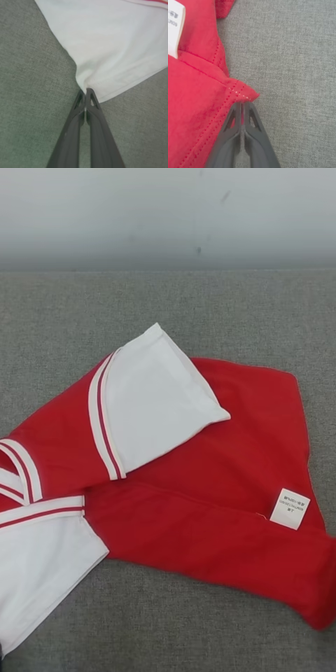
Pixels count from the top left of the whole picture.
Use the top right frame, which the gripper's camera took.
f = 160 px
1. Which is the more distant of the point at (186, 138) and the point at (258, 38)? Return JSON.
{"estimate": "point at (258, 38)"}
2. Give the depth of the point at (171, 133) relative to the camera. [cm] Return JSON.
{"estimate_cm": 10.7}
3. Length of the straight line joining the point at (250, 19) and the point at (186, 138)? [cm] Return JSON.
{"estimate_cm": 10.9}
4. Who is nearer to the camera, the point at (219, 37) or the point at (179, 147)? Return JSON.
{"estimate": "point at (179, 147)"}
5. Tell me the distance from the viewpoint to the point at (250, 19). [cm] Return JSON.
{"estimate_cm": 14.6}
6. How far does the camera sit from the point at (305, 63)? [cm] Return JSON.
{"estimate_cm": 13.0}
